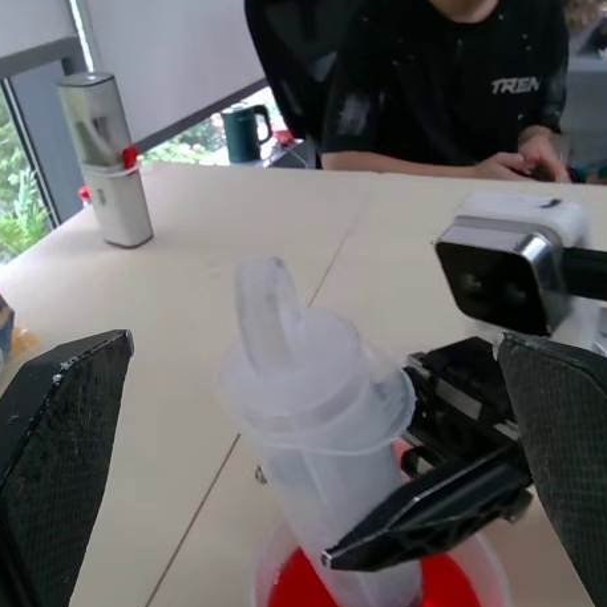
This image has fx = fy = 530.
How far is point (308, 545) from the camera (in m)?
0.17
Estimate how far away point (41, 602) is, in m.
0.06
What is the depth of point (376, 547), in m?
0.15
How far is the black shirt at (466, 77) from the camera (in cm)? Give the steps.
Real span ≈ 41.2 cm
Opposite edges: (334, 77), (565, 77)
Span in pixels = 565 − 334 = 231 px
Distance from the camera = focal length × real span / span in pixels = 530 × 41.2 / 231 = 94.5 cm
